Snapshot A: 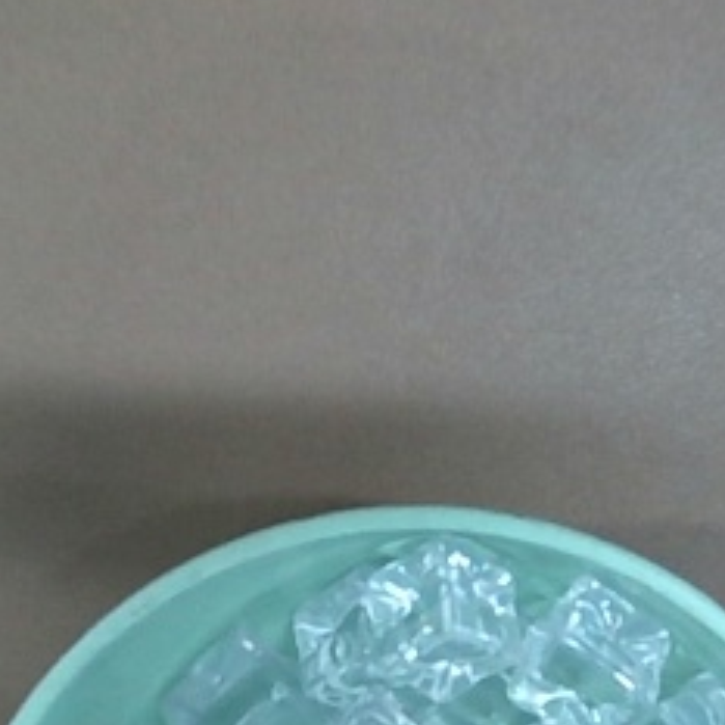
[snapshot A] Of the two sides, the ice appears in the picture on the right.
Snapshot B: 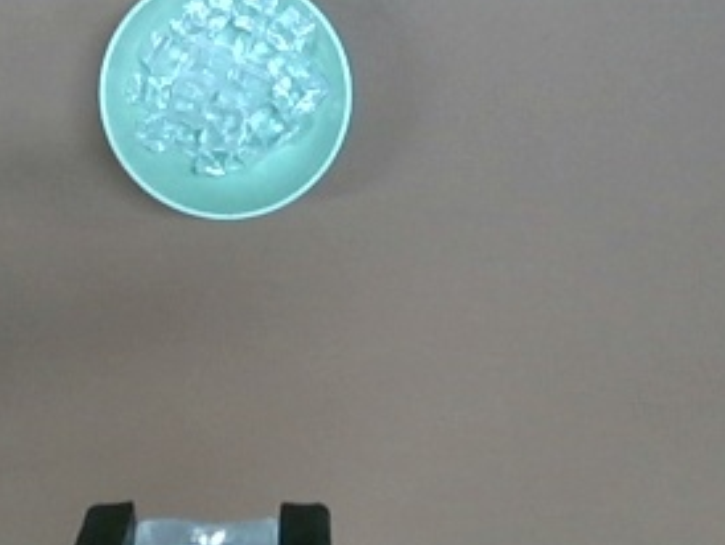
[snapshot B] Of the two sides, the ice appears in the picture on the left.
